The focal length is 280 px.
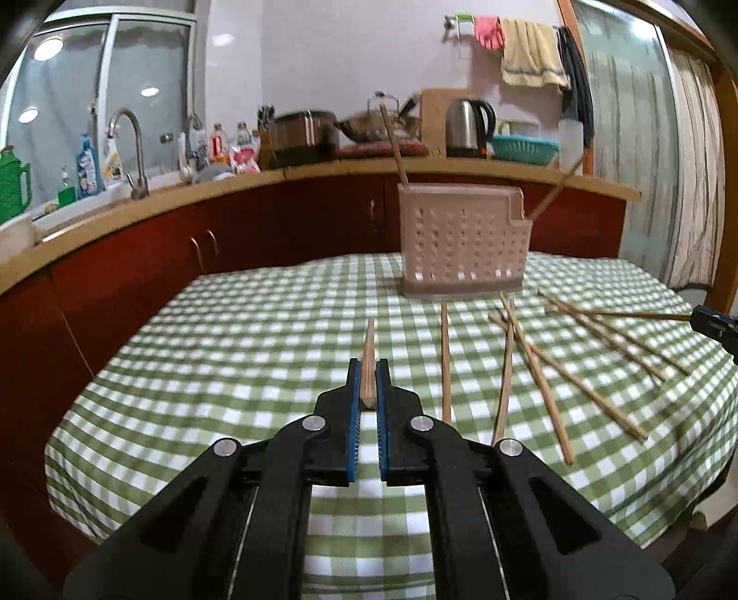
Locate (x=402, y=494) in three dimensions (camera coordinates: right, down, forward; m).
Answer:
(0.021, 0.123, 0.147)

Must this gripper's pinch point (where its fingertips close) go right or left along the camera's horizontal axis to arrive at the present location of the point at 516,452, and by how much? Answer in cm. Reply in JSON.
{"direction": "right", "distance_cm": 3.6}

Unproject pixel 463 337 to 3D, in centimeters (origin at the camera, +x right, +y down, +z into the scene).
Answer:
(10.3, 4.2, 29.8)

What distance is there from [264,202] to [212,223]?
222mm

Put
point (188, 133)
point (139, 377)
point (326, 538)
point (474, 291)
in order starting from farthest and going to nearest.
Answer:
point (188, 133)
point (474, 291)
point (139, 377)
point (326, 538)

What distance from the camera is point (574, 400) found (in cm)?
19.1

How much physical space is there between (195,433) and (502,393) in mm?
257

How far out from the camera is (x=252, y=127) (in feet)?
3.567

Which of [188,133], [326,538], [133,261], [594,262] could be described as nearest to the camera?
[326,538]

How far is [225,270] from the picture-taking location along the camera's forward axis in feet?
2.338

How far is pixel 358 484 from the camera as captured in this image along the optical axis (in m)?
0.156

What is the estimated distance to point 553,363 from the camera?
9.25 inches

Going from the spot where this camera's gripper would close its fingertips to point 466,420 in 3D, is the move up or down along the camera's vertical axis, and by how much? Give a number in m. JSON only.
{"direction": "down", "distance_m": 0.059}

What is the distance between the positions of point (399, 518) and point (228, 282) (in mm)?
475

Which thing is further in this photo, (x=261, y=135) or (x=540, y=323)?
(x=261, y=135)

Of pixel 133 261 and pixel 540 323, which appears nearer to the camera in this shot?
pixel 540 323

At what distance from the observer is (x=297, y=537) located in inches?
1.44

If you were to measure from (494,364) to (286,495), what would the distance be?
251 mm

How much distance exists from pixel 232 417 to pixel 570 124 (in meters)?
1.245

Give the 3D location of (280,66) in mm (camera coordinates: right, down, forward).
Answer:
(-521, -1352, 1190)

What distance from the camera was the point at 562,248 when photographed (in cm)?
66.7

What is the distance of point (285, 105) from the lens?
4.264 feet

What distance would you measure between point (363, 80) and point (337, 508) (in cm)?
155.6

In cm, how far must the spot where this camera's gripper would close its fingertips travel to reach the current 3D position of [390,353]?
15.3

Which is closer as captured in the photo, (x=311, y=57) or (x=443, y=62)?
(x=443, y=62)

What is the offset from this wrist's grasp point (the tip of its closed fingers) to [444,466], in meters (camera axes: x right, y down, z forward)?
(0.017, 0.003, -0.077)

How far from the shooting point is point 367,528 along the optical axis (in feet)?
0.410
